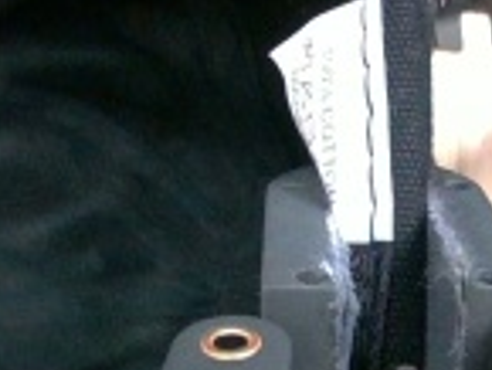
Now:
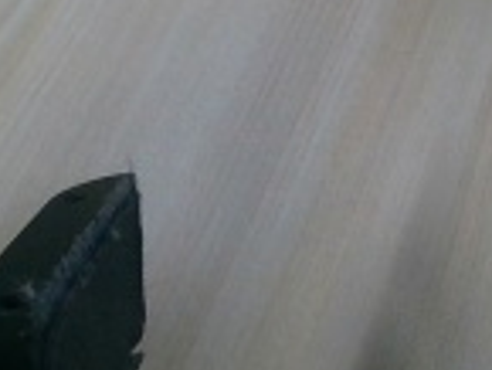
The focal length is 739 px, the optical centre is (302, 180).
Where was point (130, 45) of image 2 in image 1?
out of view
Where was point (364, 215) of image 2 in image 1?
out of view
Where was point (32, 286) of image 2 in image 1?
on the gripper
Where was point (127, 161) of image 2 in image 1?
out of view
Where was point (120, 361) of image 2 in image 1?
on the gripper
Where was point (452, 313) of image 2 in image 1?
out of view
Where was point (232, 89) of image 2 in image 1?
out of view
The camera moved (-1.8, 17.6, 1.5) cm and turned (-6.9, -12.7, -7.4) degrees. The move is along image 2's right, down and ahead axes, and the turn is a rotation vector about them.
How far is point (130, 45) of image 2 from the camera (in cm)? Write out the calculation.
Match in image 1: out of view, so can't triangulate
Depth by eye ≈ 19.0 cm
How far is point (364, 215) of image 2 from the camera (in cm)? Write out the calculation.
Match in image 1: out of view, so can't triangulate
Depth by eye ≈ 16.8 cm
